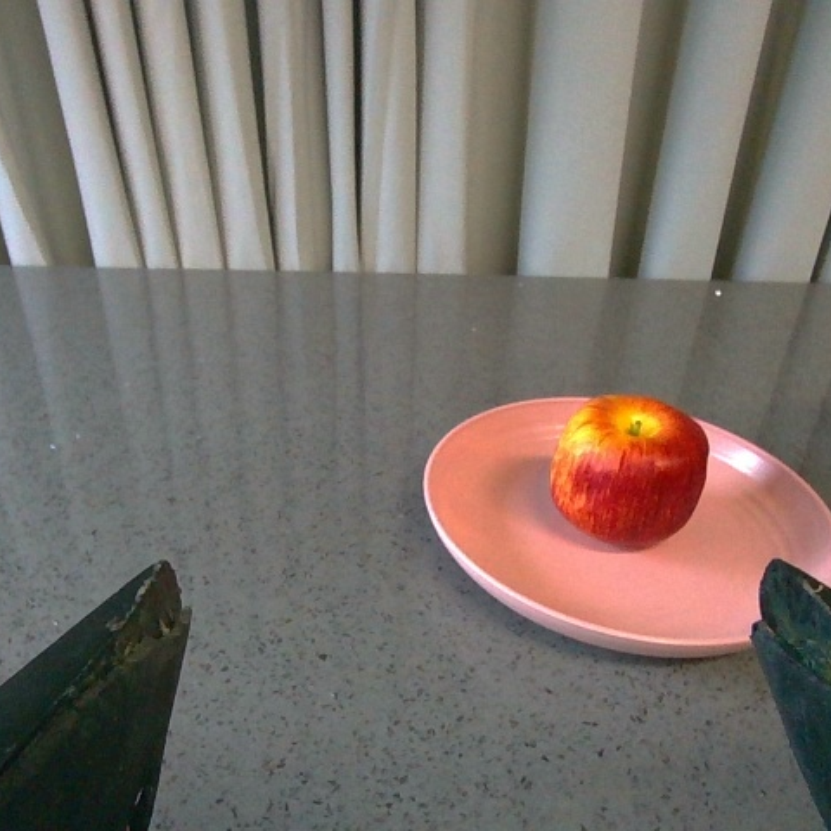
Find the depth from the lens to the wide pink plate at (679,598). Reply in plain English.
31.0 cm or so.
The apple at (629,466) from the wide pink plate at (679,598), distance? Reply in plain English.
About 6.6 cm, straight-line.
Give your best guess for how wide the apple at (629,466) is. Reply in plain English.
Somewhere near 6.7 cm.
